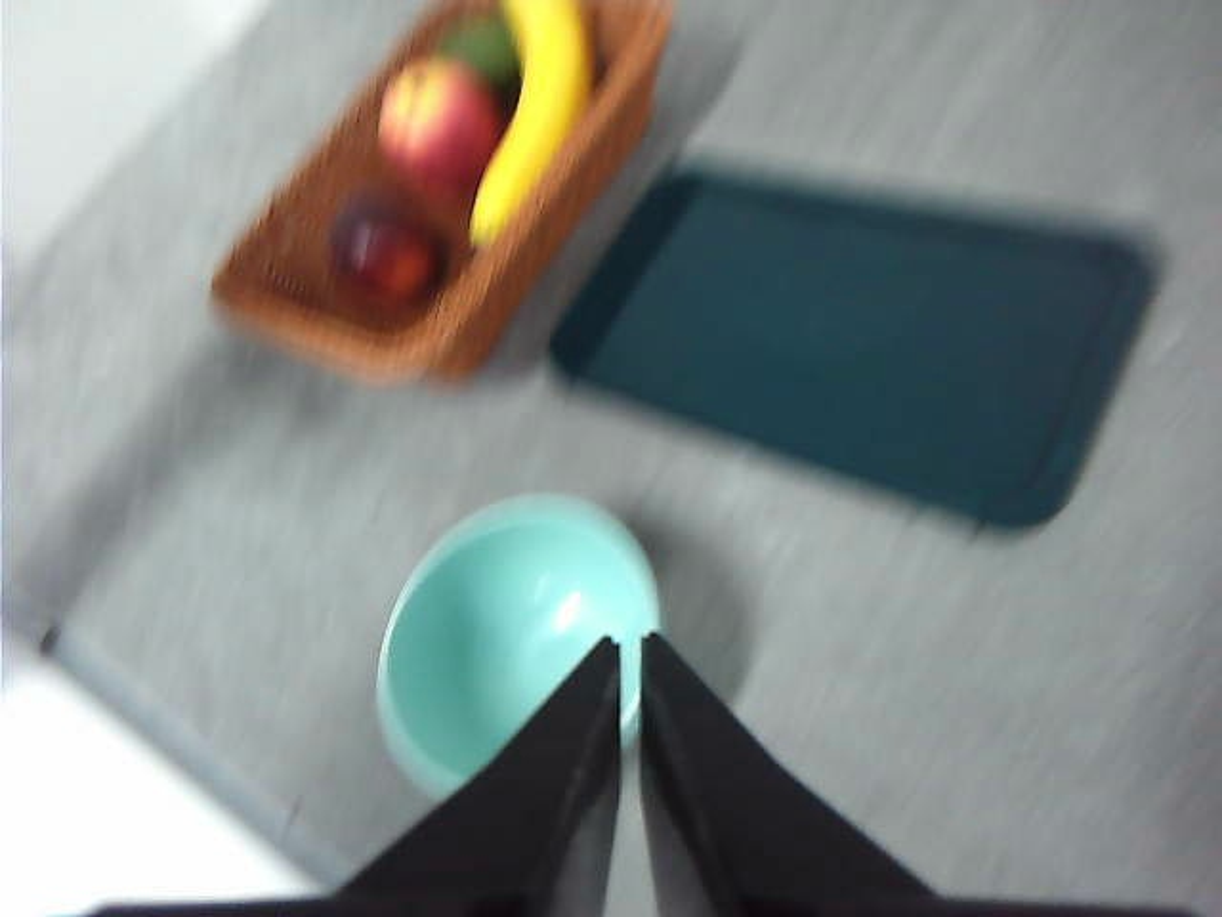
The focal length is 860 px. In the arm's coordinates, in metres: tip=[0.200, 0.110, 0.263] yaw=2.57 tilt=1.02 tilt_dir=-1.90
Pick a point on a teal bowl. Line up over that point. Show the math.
Teal bowl: at (514, 633)
Where the gripper would land: (868, 895)
Gap right in the image ~ -0.143 m
Gap up in the image ~ 0.114 m
Image right, in the arm's axes = (cos(yaw), sin(yaw)) = (cos(2.57), sin(2.57)) = (-0.841, 0.541)
Image up, in the arm's axes = (-sin(yaw), cos(yaw)) = (-0.541, -0.841)
Move = gap right * image right + gap up * image up = -0.143 * (-0.841, 0.541) + 0.114 * (-0.541, -0.841) = (0.059, -0.173) m
Goal = tip + move = (0.200, 0.110) + (0.059, -0.173) = (0.259, -0.063) m
Distance to move = sqrt(0.059**2 + (-0.173)**2) = 0.183 m
Lined up before the move (within 0.02 m)? 0.183 >= 0.02, so no
